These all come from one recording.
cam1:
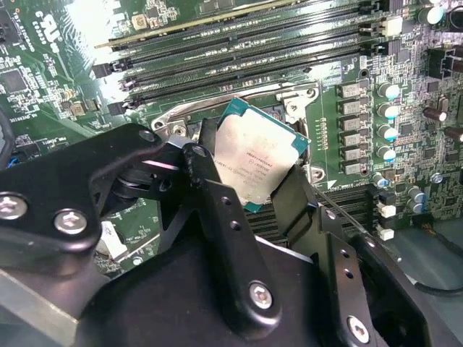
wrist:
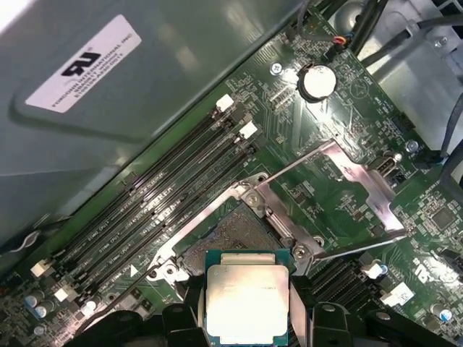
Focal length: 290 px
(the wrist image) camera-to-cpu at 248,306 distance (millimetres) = 144
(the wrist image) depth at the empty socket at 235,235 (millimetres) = 185
